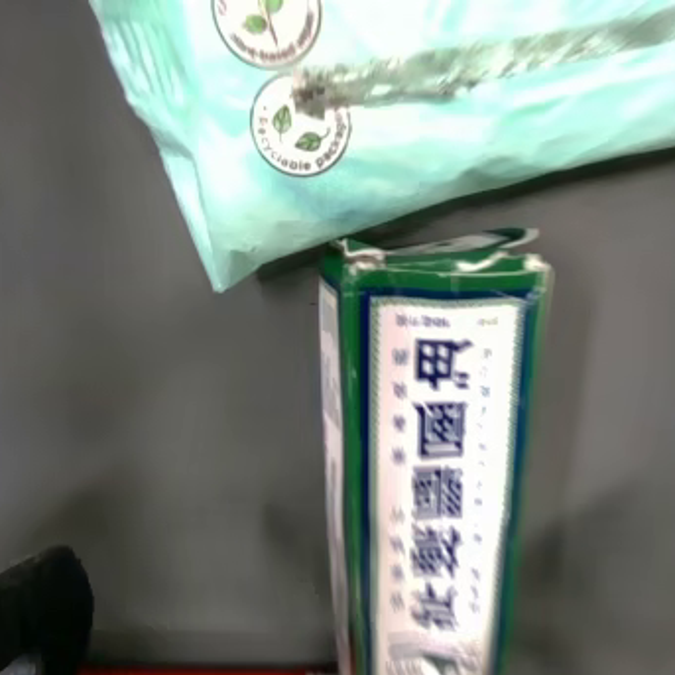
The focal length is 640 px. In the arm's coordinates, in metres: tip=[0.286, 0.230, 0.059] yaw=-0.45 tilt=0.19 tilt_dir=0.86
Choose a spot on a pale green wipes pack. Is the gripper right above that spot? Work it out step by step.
Pale green wipes pack: at (337, 111)
Where the gripper would land: (410, 524)
Gap right in the image ≈ -0.011 m
Gap up in the image ≈ 0.067 m
Image right, in the arm's axes = (cos(yaw), sin(yaw)) = (cos(-0.45), sin(-0.45)) = (0.900, -0.435)
Image up, in the arm's axes = (-sin(yaw), cos(yaw)) = (0.435, 0.900)
Move = gap right × image right + gap up × image up = -0.011 × (0.900, -0.435) + 0.067 × (0.435, 0.900) = (0.019, 0.065) m
New position = tip + move = (0.286, 0.230) + (0.019, 0.065) = (0.305, 0.295) m
Distance to move = √(0.019² + 0.065²) = 0.068 m
Lined up (within 0.02 m)? 0.068 ≥ 0.02, so no
